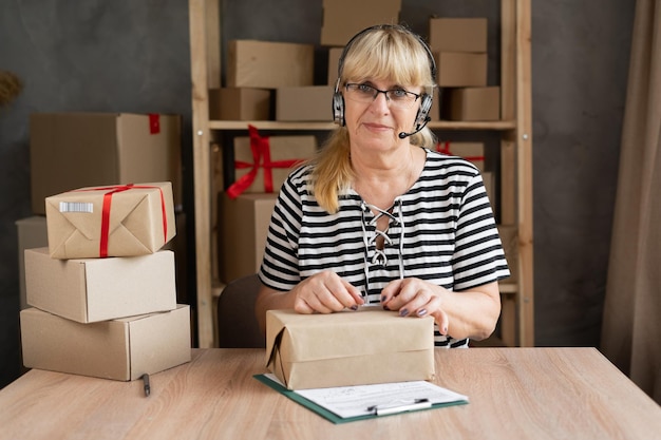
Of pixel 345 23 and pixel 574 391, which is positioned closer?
pixel 574 391

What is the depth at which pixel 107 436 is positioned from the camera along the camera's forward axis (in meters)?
1.25

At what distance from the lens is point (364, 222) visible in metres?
1.94

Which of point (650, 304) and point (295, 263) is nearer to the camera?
point (295, 263)

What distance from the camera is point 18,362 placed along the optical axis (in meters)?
3.52

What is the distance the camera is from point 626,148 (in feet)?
10.4

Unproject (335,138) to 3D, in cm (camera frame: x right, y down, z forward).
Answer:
(1, -20, 207)

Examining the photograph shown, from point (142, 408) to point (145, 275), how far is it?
28 centimetres

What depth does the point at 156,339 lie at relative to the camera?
1.58m

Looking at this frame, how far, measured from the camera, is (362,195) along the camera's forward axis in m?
1.98

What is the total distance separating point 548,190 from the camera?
11.5 ft

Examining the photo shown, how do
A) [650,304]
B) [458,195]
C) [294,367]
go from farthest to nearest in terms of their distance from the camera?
[650,304] > [458,195] > [294,367]

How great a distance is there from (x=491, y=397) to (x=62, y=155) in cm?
207

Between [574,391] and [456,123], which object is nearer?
[574,391]

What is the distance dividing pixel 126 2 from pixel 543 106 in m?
1.74

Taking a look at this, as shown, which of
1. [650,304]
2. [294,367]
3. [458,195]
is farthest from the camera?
[650,304]

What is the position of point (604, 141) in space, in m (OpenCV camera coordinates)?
(1.13, -0.32, 3.48)

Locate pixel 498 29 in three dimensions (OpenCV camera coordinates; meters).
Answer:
(0.68, -0.77, 3.41)

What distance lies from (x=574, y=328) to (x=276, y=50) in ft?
5.60

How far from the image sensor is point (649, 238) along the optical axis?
291 cm

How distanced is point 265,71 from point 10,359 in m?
1.65

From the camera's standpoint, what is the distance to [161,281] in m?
1.59

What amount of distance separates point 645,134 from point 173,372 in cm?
213
